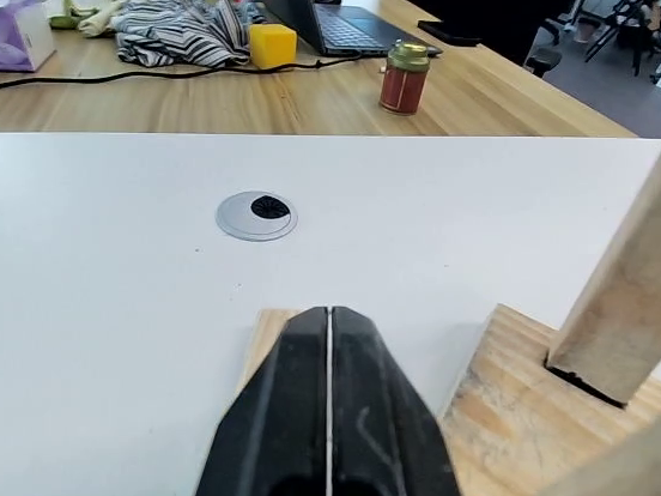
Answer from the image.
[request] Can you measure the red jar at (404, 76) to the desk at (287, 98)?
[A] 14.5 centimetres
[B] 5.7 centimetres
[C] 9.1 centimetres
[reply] [A] 14.5 centimetres
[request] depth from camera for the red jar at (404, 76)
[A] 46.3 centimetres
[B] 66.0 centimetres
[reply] [A] 46.3 centimetres
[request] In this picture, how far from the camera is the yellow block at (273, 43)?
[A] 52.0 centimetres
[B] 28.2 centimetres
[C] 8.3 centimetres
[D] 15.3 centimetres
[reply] [A] 52.0 centimetres
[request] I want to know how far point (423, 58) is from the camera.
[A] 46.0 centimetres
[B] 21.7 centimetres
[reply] [A] 46.0 centimetres
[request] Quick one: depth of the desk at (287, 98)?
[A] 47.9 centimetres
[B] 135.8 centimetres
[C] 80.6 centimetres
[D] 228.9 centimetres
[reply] [A] 47.9 centimetres
